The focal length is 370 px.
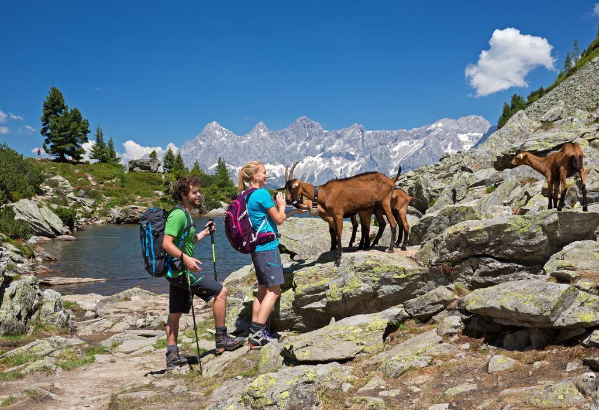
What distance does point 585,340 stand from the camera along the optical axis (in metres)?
4.88

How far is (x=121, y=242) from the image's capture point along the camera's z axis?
1645 inches

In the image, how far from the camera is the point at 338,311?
8.49 metres

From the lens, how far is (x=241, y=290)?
1464 cm

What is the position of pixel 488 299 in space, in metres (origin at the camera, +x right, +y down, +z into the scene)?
(2.95, 1.46, 5.84)

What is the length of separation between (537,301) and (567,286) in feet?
1.65

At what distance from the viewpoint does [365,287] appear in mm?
8180

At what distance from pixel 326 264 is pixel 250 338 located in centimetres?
271

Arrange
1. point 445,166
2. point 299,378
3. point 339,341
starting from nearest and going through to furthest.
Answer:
point 299,378 < point 339,341 < point 445,166

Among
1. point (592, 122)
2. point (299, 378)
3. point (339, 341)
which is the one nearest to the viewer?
point (299, 378)

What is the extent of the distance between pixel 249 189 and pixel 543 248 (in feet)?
19.5

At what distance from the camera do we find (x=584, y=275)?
243 inches

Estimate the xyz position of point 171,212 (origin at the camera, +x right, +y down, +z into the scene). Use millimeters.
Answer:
(-2353, 145, 6871)

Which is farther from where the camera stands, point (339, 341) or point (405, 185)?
point (405, 185)

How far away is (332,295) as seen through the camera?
833 centimetres

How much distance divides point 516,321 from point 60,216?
5913 cm

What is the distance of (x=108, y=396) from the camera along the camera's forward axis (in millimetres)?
6555

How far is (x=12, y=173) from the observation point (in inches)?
2034

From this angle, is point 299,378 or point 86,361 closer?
point 299,378

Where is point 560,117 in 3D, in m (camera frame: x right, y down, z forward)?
(20.91, -7.00, 30.02)

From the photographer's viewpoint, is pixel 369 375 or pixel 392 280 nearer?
pixel 369 375

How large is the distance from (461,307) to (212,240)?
5244mm

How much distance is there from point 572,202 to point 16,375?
15.7m
